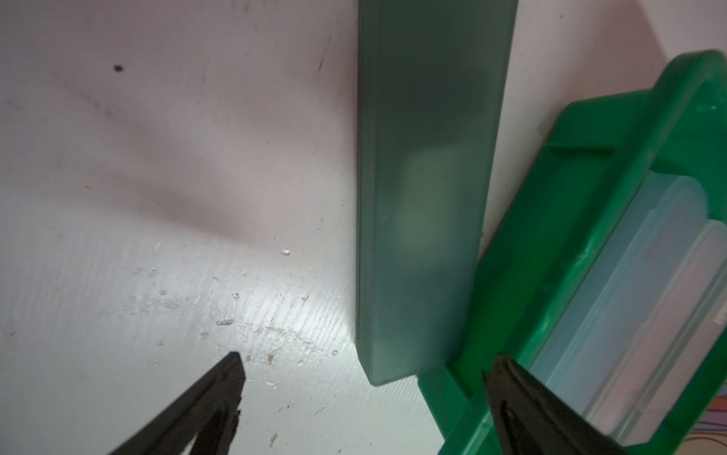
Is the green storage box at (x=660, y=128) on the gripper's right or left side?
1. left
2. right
2
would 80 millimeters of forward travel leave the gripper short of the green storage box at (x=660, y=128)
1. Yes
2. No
2
